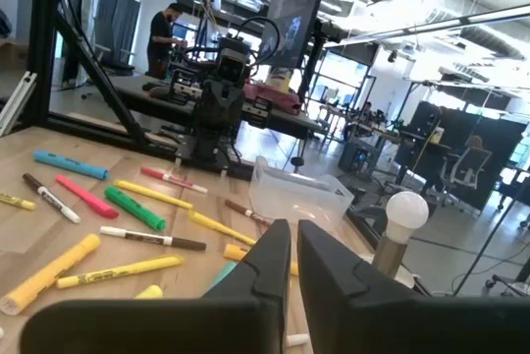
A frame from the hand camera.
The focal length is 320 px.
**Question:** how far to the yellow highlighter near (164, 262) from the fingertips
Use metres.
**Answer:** Estimated at 0.309 m.

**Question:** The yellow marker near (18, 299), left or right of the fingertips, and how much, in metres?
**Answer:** Around 0.214 m left.

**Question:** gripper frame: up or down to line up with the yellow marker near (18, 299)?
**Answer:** It's down.

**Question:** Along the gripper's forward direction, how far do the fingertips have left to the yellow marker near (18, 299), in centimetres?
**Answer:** Estimated 11.2 cm.

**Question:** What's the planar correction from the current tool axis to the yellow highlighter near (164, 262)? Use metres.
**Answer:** Go 0.130 m left and 0.170 m down.

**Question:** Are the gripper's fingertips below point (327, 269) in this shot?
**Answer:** No.

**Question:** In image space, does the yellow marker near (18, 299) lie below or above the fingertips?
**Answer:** The yellow marker near (18, 299) appears below the fingertips in the camera image.

